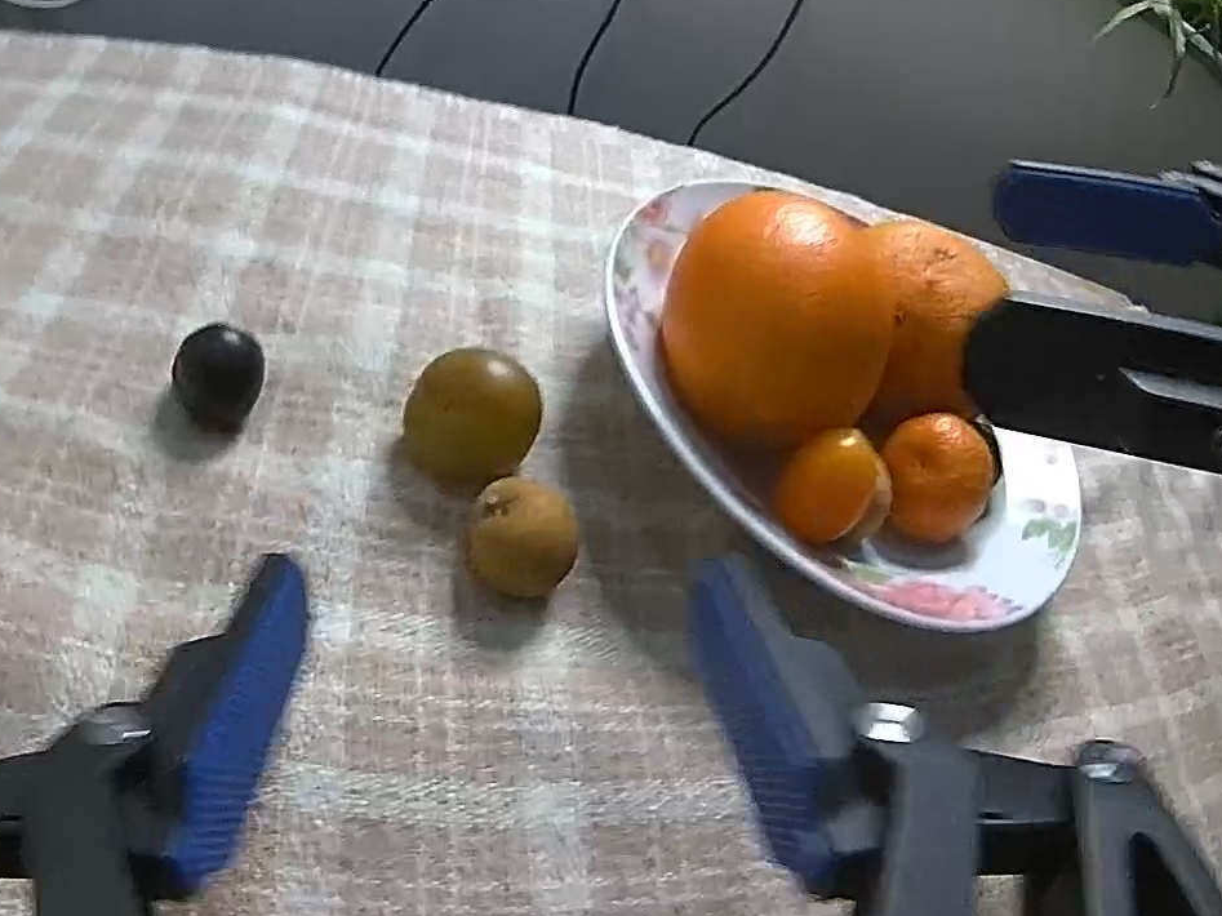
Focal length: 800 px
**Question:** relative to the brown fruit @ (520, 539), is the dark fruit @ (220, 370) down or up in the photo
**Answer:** up

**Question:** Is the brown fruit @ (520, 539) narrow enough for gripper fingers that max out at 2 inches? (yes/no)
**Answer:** yes

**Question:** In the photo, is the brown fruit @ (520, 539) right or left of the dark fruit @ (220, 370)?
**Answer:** right

